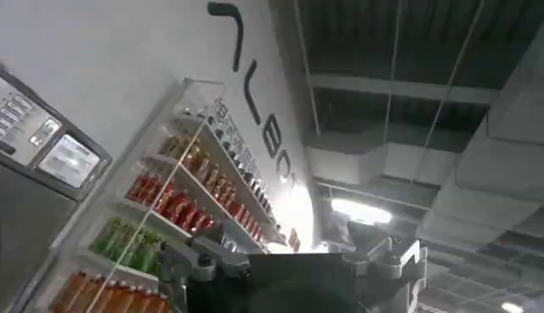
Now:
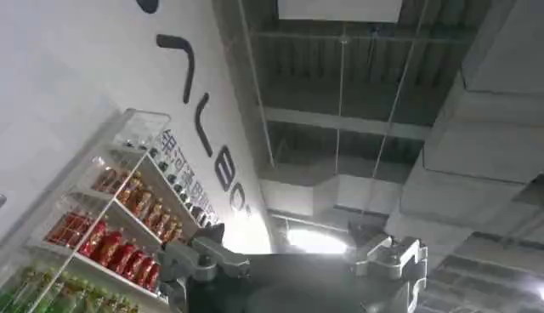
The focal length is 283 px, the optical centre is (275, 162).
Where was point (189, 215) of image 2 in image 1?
[242, 180]
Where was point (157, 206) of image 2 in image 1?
[214, 171]
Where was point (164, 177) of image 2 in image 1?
[220, 144]
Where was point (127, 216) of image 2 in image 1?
[190, 179]
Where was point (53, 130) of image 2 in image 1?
[125, 100]
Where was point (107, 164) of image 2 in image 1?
[170, 132]
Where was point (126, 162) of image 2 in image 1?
[186, 129]
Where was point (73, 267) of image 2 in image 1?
[149, 221]
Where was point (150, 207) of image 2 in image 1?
[208, 171]
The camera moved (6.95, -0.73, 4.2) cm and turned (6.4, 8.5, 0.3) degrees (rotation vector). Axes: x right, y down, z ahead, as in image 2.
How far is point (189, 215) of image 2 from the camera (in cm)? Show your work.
Match in image 1: (242, 180)
Lens distortion: small
With the camera's turn undone = (242, 180) rotated by (-6.4, -8.5, -0.3) degrees = (198, 213)
Disparity in x = 198 − 189 = 9 px, too small to triangulate
Depth ≈ 246.2 cm
